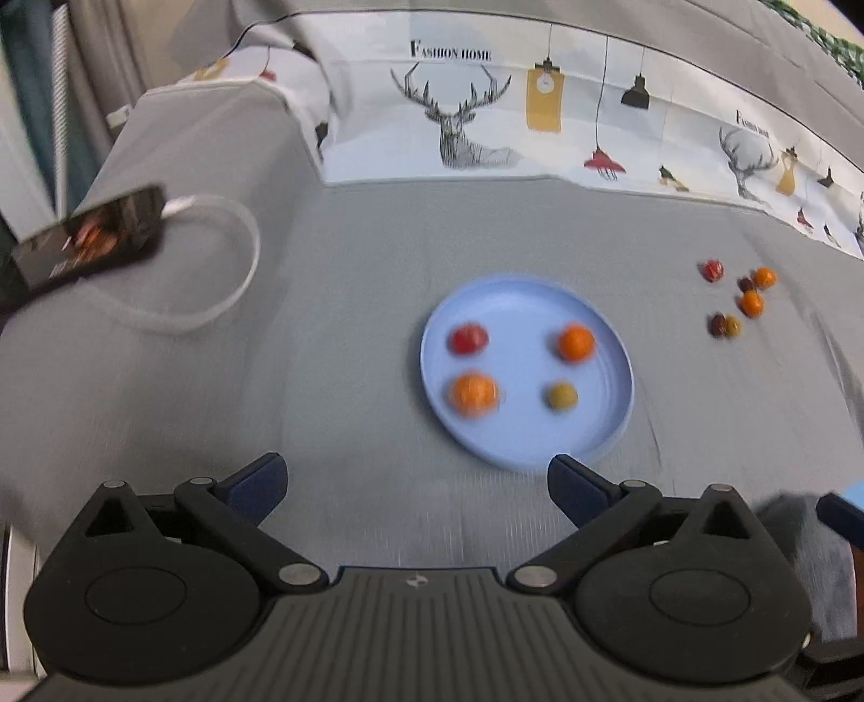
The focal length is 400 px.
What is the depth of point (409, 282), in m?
0.414
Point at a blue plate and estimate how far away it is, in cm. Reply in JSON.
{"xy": [523, 315], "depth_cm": 38.9}
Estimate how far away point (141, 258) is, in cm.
21.8
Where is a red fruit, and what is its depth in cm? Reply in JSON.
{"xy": [469, 339], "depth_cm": 35.7}
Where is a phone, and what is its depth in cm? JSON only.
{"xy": [118, 233], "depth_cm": 20.7}
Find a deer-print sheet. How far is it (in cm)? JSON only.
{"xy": [430, 93], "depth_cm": 52.0}
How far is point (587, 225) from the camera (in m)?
0.482
